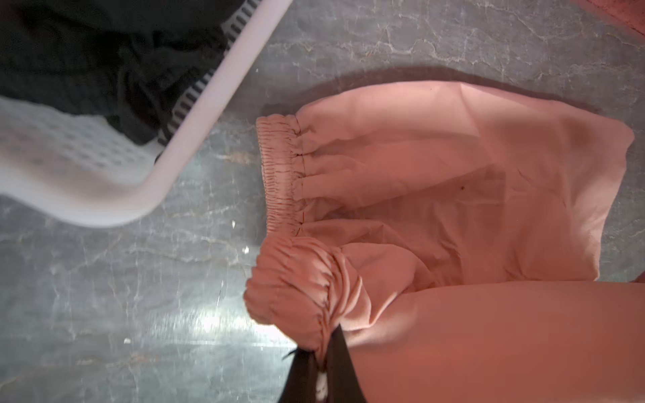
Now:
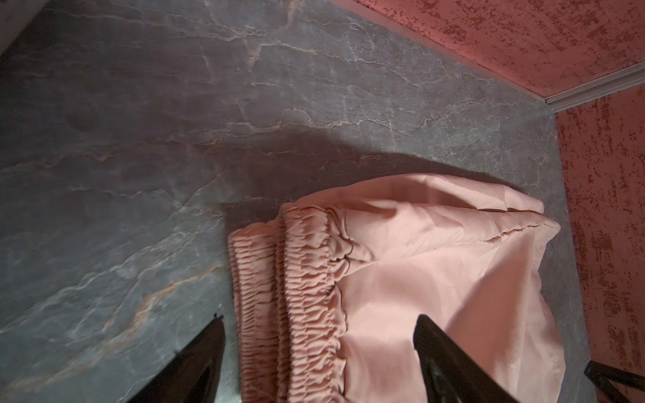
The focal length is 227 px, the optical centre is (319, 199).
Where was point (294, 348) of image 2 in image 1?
moved
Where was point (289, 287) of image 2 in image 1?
moved
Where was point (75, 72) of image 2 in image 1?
out of view
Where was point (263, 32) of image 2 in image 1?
out of view
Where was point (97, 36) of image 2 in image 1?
out of view
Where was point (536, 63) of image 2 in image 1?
out of view
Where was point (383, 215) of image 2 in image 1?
moved
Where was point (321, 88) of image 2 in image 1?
[449, 27]
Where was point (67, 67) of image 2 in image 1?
out of view
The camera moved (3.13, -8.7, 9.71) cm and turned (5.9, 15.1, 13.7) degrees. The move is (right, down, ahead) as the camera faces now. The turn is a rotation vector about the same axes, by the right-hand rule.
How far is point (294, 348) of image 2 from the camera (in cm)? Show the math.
Match in image 1: it moved, so can't triangulate
Estimated depth ≈ 12.7 cm
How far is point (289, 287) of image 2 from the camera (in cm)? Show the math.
Match in image 1: it moved, so can't triangulate
Estimated depth ≈ 13.5 cm
